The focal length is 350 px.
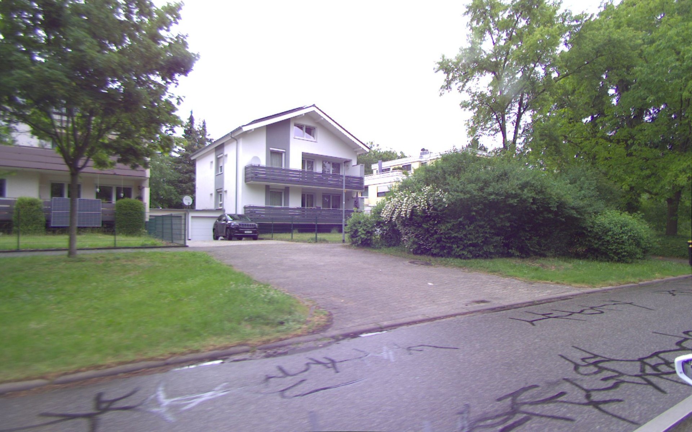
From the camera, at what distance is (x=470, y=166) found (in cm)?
1326

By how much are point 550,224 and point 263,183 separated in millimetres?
19238

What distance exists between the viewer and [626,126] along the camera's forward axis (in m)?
21.9

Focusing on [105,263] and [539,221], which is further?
[539,221]

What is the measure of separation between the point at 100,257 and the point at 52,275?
6.13 feet

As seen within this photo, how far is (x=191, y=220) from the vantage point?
27.3 metres

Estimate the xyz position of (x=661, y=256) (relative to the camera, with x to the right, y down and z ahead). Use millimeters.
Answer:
(14324, 1653, 16234)

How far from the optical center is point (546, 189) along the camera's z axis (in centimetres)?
1356

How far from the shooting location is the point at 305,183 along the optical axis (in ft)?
91.6

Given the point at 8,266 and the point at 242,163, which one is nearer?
the point at 8,266

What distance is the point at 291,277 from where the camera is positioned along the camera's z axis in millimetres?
8565

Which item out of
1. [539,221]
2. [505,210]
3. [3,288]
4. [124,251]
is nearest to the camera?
[3,288]

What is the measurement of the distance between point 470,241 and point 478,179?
87.0 inches

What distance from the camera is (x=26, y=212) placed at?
738 inches

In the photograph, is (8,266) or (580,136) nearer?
(8,266)

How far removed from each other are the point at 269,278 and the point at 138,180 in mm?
21330

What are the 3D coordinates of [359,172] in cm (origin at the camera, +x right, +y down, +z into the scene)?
(92, -384, 3065)

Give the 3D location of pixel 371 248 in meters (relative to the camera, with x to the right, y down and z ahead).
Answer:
(0.95, 1.19, 14.68)

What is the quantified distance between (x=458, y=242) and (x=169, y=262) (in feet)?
30.8

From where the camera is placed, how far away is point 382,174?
45.7 m

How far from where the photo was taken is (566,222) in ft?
46.9

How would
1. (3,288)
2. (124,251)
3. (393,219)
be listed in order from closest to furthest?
(3,288)
(124,251)
(393,219)

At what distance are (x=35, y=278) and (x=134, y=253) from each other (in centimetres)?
351
